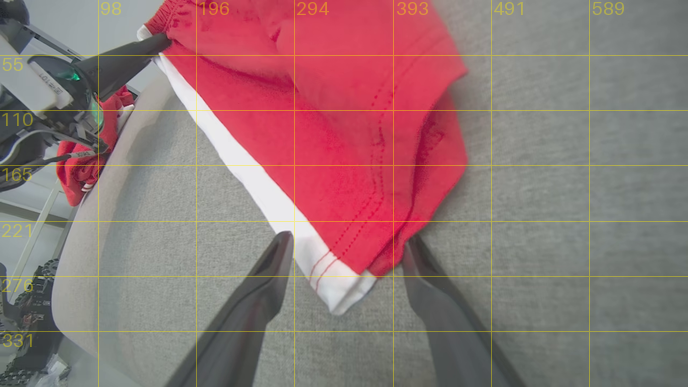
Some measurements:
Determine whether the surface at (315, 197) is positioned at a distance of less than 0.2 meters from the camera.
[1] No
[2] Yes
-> [2]
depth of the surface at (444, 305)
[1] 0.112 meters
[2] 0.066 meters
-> [2]
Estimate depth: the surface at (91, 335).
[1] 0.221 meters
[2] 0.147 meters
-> [1]
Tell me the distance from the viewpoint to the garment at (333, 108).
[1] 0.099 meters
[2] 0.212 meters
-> [1]
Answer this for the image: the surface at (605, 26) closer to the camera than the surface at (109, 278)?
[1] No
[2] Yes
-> [2]
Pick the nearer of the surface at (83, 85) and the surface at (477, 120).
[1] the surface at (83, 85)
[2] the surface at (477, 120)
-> [2]
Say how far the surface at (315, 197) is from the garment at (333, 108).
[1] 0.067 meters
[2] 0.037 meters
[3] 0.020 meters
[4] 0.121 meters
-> [2]
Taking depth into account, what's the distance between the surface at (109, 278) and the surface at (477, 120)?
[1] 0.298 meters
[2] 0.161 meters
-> [1]
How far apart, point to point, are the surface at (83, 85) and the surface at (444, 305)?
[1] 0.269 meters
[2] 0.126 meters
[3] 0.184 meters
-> [1]
